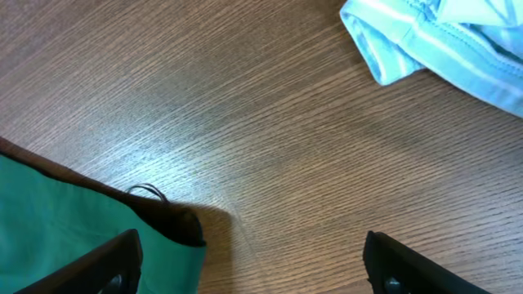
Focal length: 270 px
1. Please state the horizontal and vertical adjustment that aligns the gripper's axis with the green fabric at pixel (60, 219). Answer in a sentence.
You'd move 19.2 centimetres to the left and 9.8 centimetres down.
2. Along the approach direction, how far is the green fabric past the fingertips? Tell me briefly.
About 12.8 centimetres.
